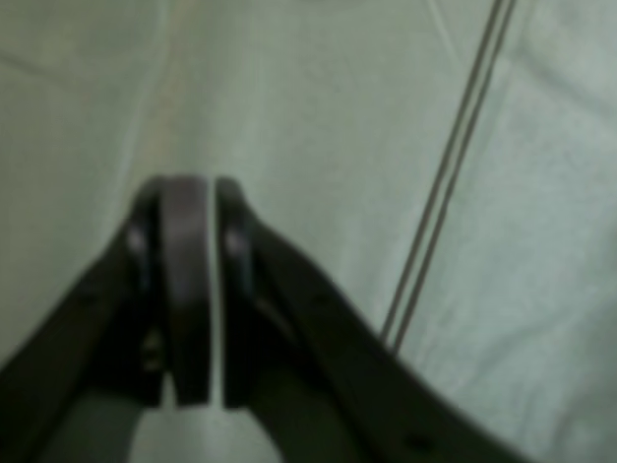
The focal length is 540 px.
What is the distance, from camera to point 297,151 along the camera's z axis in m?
0.23

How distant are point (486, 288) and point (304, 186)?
9.7 cm

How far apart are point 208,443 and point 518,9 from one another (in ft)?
0.78

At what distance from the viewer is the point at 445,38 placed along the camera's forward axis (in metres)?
0.26

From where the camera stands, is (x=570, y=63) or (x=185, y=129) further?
(x=570, y=63)

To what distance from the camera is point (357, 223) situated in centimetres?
23.8

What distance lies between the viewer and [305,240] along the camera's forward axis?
228 millimetres

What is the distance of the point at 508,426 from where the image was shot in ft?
0.85

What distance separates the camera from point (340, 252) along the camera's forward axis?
0.23 metres

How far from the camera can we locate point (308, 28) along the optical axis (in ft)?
0.76

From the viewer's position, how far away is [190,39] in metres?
0.21

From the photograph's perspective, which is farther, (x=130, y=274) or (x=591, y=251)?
(x=591, y=251)

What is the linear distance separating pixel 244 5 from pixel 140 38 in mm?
45

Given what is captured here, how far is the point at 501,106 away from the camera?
0.27 metres

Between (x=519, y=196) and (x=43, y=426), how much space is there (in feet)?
0.82

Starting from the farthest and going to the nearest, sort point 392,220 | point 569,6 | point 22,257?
point 569,6 > point 392,220 > point 22,257

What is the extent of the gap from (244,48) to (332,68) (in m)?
0.04

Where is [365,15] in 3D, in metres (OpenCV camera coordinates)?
(0.022, -0.092, 0.243)

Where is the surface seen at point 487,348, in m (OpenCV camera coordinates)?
(0.078, 0.053, 0.259)

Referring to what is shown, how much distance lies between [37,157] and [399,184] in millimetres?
150

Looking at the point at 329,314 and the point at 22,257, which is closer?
the point at 329,314

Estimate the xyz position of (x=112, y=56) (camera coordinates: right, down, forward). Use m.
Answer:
(-0.075, -0.067, 0.200)

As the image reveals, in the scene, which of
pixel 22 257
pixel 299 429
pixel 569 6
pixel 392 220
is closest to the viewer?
pixel 299 429
